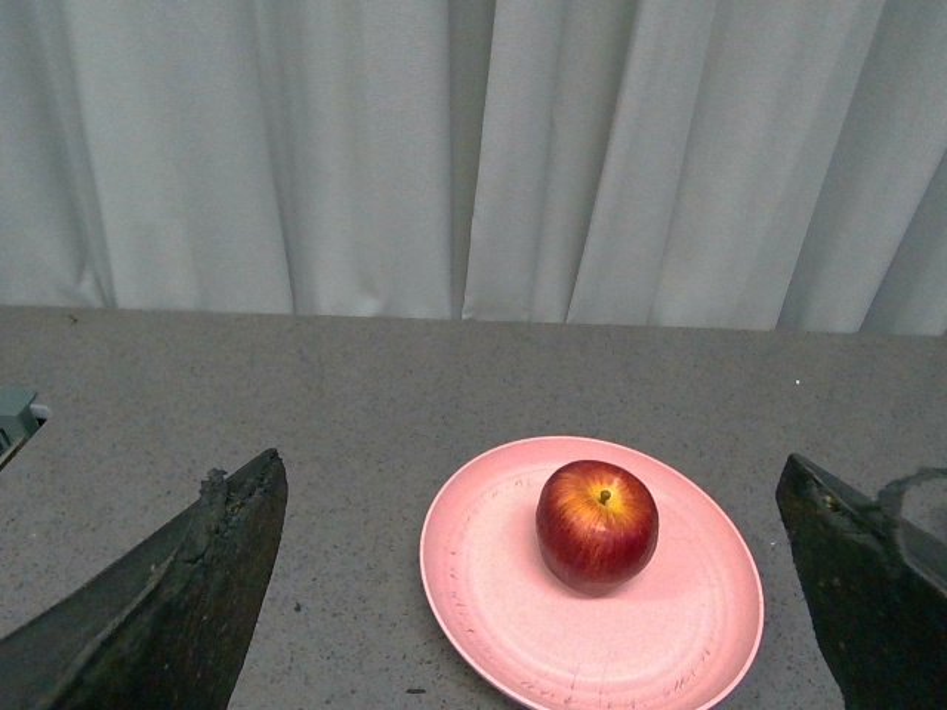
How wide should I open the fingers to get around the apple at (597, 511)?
7.6 centimetres
